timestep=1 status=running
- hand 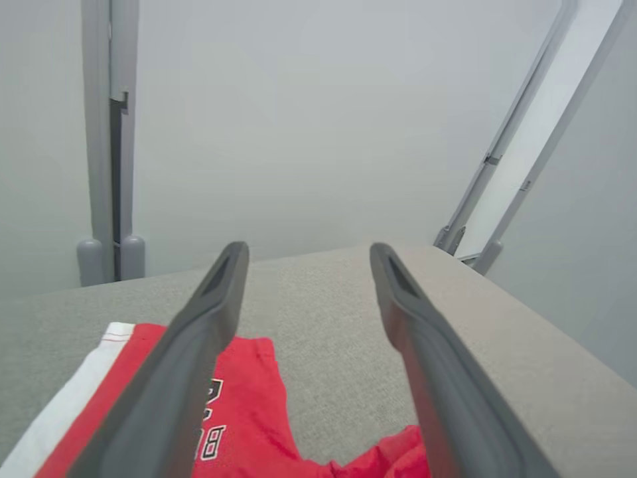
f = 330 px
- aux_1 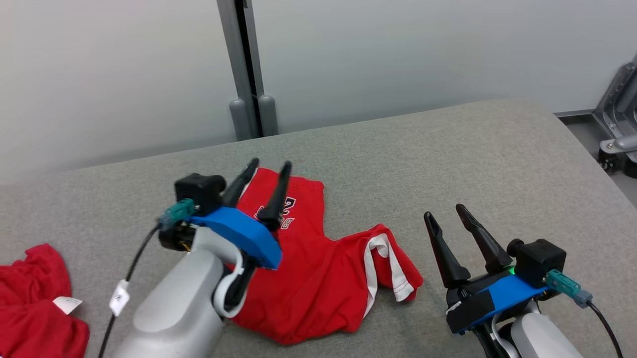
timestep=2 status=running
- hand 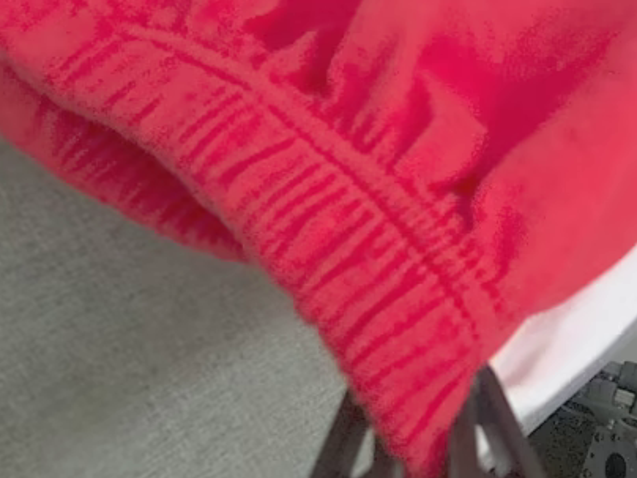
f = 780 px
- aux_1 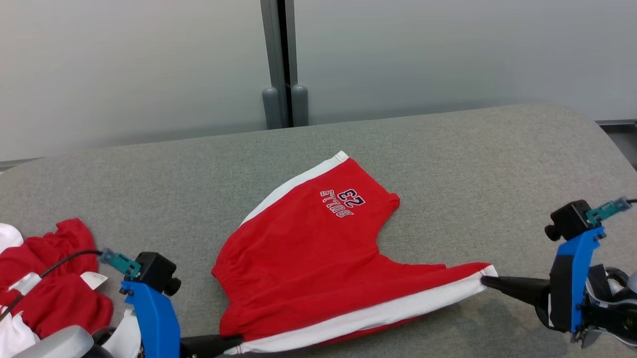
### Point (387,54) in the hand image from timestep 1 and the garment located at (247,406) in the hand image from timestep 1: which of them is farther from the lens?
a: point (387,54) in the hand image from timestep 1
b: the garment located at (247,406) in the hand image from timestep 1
a

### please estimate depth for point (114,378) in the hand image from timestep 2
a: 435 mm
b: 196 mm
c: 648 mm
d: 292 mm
b

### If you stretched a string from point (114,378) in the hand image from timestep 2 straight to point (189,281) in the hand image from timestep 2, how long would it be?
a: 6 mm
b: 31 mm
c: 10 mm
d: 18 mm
b

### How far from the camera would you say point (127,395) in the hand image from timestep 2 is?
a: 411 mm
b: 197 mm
b

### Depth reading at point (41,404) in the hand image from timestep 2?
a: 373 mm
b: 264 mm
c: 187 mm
c

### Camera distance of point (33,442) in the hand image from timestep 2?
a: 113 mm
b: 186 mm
b

